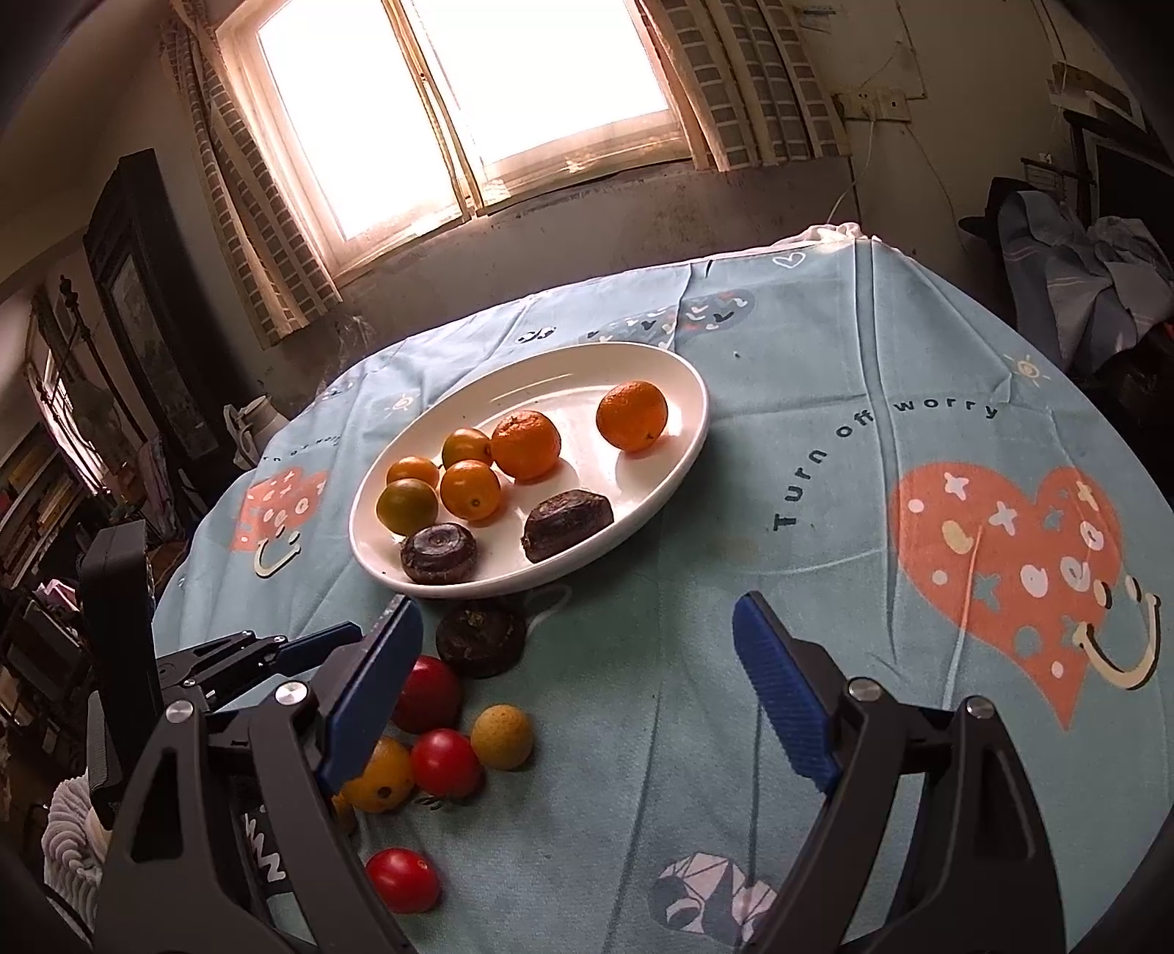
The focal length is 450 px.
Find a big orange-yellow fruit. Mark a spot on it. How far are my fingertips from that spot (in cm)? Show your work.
Where the fingertips would meet: at (585, 604), depth ≈ 12.9 cm
Big orange-yellow fruit: at (633, 412), depth ≈ 26.0 cm
Ahead = object depth - fingertip depth = 26.0 - 12.9 = 13.1 cm
Right of the fingertips ≈ 2.9 cm
Down from the fingertips ≈ -7.6 cm
Distance = √(ahead² + right² + down²) = √(13.1² + 2.9² + (-7.6)²) = 15.4 cm
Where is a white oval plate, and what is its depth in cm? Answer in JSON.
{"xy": [564, 382], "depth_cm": 37.0}
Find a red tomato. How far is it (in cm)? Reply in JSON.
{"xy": [446, 766], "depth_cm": 14.7}
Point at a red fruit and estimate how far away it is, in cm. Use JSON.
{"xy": [430, 700], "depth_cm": 17.1}
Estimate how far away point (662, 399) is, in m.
0.26
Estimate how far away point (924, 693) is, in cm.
11.5
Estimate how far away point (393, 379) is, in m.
0.57
